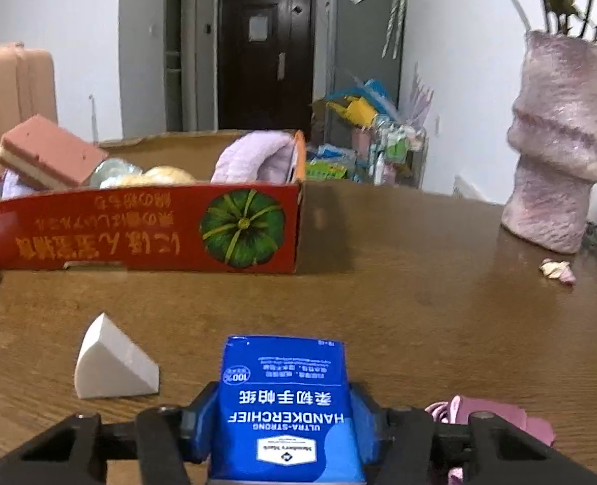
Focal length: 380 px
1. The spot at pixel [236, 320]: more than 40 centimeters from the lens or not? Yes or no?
No
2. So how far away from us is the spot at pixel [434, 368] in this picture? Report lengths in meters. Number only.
0.197
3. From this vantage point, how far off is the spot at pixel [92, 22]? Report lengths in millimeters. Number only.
2164
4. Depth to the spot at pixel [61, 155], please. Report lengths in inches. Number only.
12.1
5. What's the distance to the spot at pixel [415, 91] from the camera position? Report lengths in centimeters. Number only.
211.4
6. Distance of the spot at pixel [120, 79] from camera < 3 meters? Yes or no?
Yes
